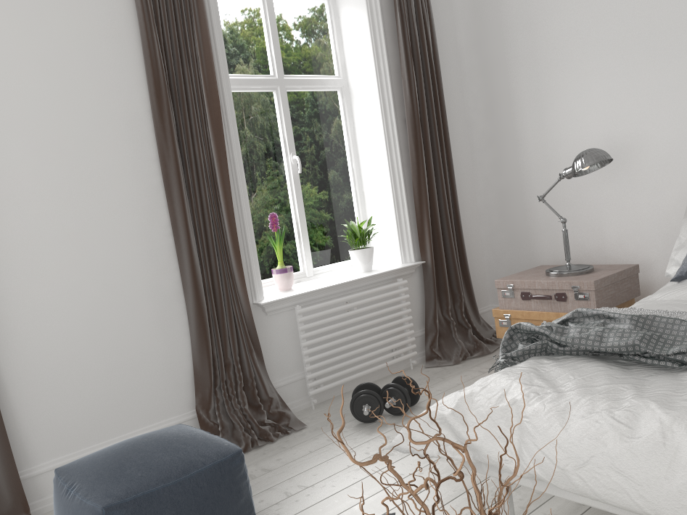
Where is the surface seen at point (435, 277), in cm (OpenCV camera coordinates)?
(63, 14, 439)

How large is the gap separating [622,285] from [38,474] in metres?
3.13

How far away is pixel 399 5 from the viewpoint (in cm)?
422

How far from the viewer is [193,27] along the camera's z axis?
10.7ft

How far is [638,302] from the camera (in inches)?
118

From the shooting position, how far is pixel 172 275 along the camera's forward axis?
10.7ft

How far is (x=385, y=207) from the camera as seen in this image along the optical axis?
172 inches

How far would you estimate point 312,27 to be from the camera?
4.30 m

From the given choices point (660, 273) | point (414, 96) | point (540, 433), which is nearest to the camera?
point (540, 433)

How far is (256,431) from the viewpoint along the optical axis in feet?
10.8

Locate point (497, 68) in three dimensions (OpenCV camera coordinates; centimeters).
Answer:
(107, -132, 448)

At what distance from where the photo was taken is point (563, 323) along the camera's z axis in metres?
2.51

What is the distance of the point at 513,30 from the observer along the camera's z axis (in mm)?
4330

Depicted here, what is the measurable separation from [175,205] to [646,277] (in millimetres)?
2813

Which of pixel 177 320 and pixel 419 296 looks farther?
pixel 419 296

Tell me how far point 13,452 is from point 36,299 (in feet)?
2.18

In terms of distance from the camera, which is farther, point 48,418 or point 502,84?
point 502,84

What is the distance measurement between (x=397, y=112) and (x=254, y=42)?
3.37 feet

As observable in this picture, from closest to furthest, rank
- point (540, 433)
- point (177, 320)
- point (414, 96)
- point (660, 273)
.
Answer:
point (540, 433)
point (177, 320)
point (660, 273)
point (414, 96)

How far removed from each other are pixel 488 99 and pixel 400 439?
3069mm

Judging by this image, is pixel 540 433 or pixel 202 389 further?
pixel 202 389

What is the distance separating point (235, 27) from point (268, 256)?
4.66 ft

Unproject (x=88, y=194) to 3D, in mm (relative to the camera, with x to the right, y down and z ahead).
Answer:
(-1192, -296, 3000)
